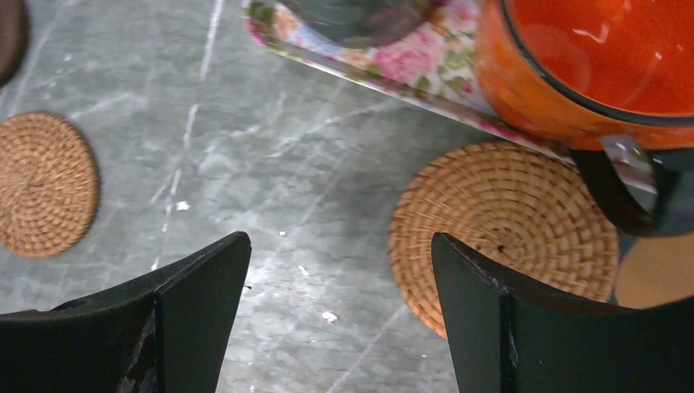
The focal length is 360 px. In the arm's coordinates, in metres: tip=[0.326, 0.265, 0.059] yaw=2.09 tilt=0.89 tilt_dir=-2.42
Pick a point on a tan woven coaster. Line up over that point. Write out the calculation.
Tan woven coaster: at (49, 176)
Spot straight below the gripper: (364, 228)
Gap right in the picture ≈ -0.210 m
Gap up in the picture ≈ 0.030 m
Picture right, in the arm's axes = (cos(yaw), sin(yaw)) = (cos(2.09), sin(2.09)) = (-0.496, 0.868)
Picture up, in the arm's axes = (-sin(yaw), cos(yaw)) = (-0.868, -0.496)
Move = gap right * picture right + gap up * picture up = -0.210 * (-0.496, 0.868) + 0.030 * (-0.868, -0.496) = (0.078, -0.197) m
New position = tip + move = (0.326, 0.265) + (0.078, -0.197) = (0.404, 0.068) m
Distance to move = sqrt(0.078^2 + (-0.197)^2) = 0.212 m
Lined up to begin with (within 0.02 m)? 0.212 >= 0.02, so no
